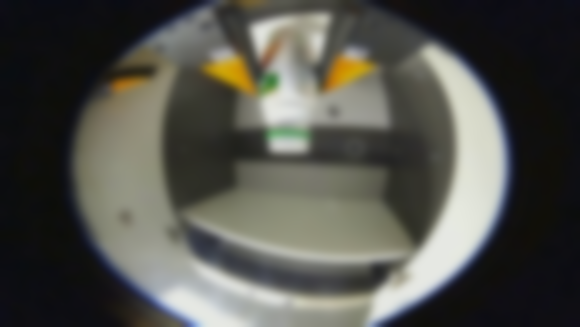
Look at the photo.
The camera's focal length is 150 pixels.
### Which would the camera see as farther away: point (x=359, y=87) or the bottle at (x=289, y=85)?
point (x=359, y=87)

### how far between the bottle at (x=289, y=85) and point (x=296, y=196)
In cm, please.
about 39.0 cm

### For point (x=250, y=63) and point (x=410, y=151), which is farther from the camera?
point (x=410, y=151)

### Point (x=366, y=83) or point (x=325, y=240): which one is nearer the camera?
point (x=325, y=240)

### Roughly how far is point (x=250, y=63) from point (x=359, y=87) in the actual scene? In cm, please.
about 40.1 cm

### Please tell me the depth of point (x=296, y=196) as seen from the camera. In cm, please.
about 43.4 cm

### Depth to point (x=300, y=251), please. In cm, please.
about 18.5 cm

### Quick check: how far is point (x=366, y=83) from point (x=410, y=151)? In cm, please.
about 27.3 cm

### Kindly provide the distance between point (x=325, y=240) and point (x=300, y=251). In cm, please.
about 5.2 cm

